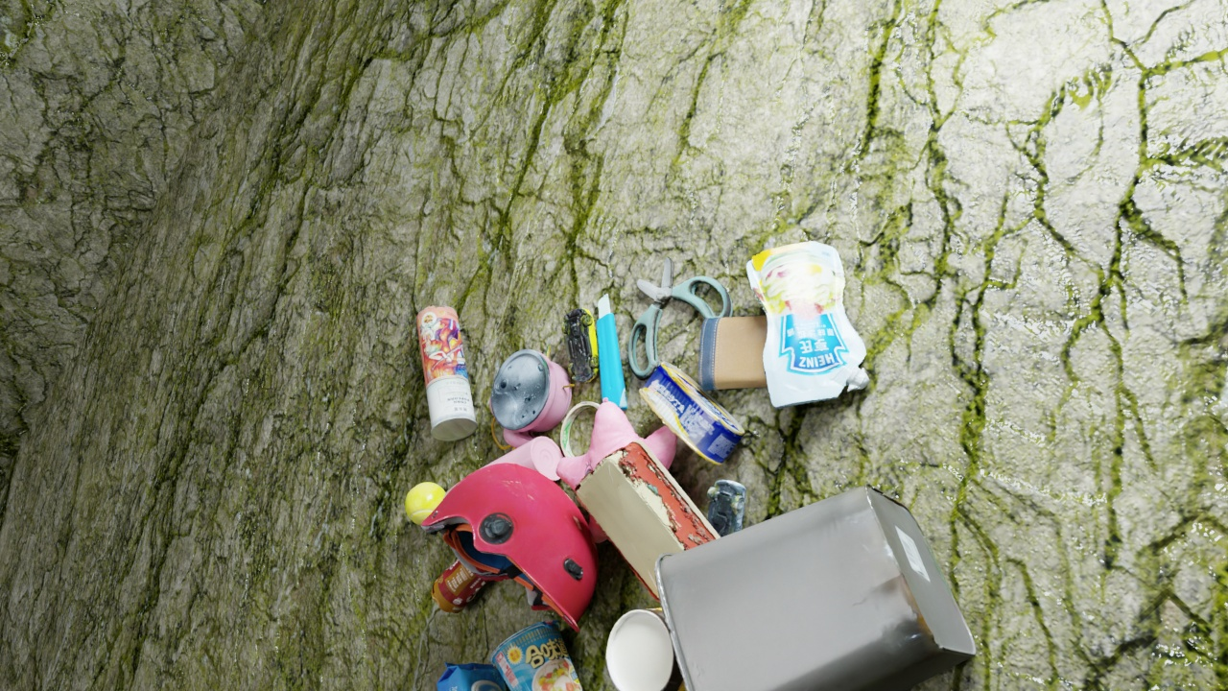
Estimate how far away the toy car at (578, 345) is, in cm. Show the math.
Endpoints: (577, 308), (586, 382)
Real size ≈ 10.4 cm
Apparent size = sqrt((586 - 577)^2 + (382 - 308)^2) = 75 px
Focal length ≈ 880 px
Distance = focal length * real size / apparent size = 880 * 10.4 / 75 = 122.0 cm
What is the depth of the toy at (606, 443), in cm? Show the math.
Endpoints: (560, 444), (676, 444)
Real size ≈ 14.4 cm
Apparent size = 676 - 560 = 116 px
Distance = focal length * real size / apparent size = 880 * 14.4 / 116 = 109.2 cm
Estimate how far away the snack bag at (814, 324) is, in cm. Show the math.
Endpoints: (795, 242), (822, 401)
Real size ≈ 17.9 cm
Apparent size = sqrt((822 - 795)^2 + (401 - 242)^2) = 161 px
Distance = focal length * real size / apparent size = 880 * 17.9 / 161 = 97.8 cm
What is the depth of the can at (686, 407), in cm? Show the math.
Endpoints: (650, 375), (733, 449)
Real size ≈ 13.3 cm
Apparent size = sqrt((733 - 650)^2 + (449 - 375)^2) = 111 px
Distance = focal length * real size / apparent size = 880 * 13.3 / 111 = 105.4 cm
